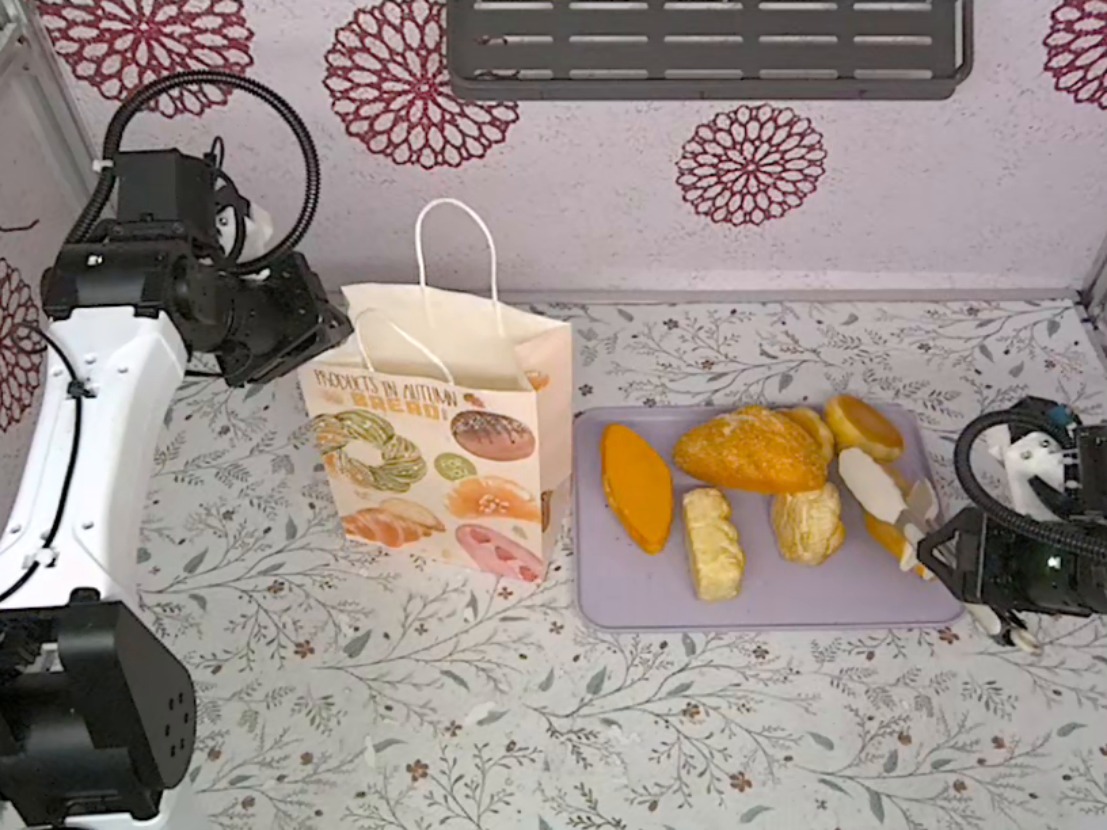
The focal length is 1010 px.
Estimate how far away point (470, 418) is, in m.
0.838
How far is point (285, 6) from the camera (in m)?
0.991
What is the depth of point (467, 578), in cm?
99.6
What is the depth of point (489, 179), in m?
1.159
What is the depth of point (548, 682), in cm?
92.9
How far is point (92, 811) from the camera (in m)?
0.526
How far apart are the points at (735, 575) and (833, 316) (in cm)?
41.9
